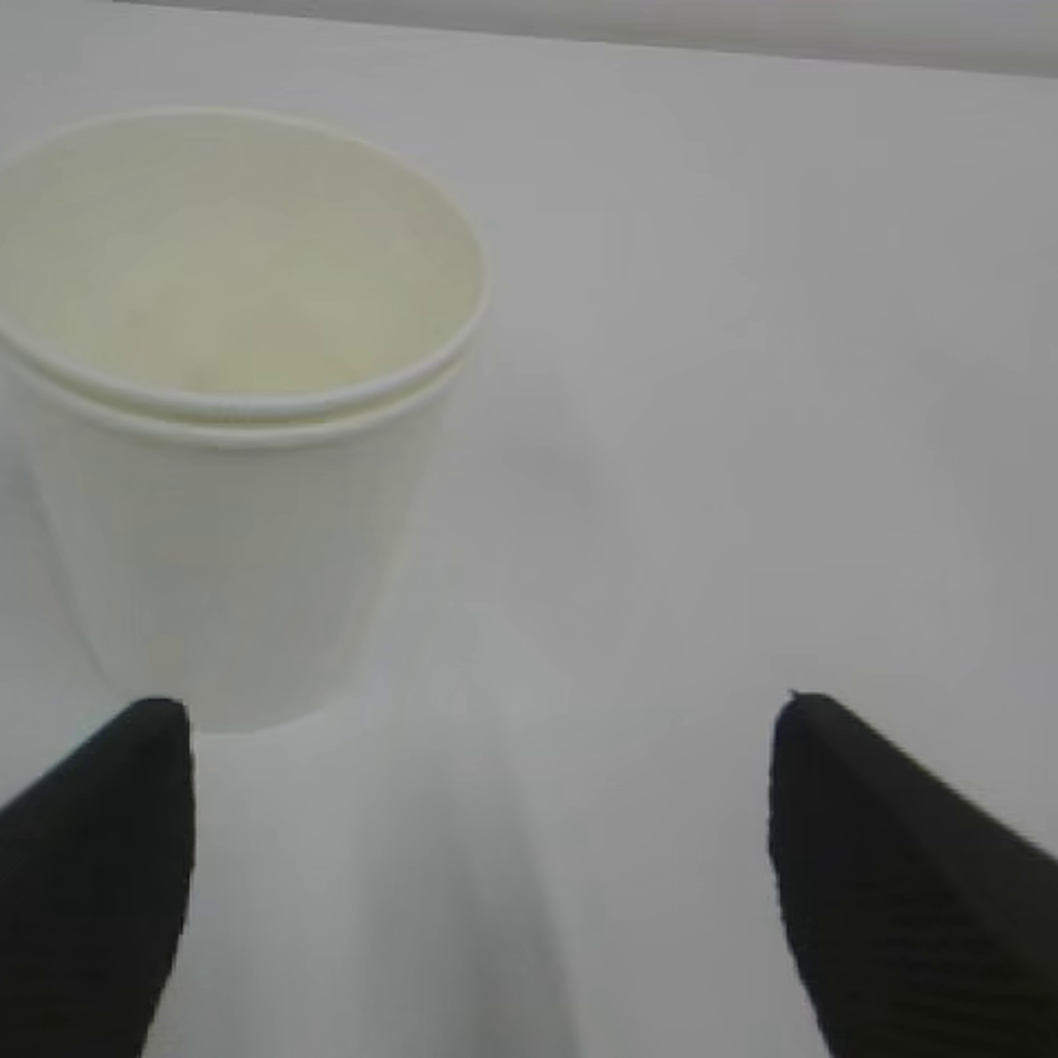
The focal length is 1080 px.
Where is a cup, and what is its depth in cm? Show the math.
Position in the image: (223, 307)
Opposite edges: (90, 642), (272, 118)
Size in the image = √((272 − 90)² + (642 − 118)²) = 555 px
Physical size ≈ 9.6 cm
Depth = focal length × physical size / size in the image = 1080 × 9.6 / 555 = 18.7 cm
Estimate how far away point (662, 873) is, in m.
0.192
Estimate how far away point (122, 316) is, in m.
0.183
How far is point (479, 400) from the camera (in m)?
0.278
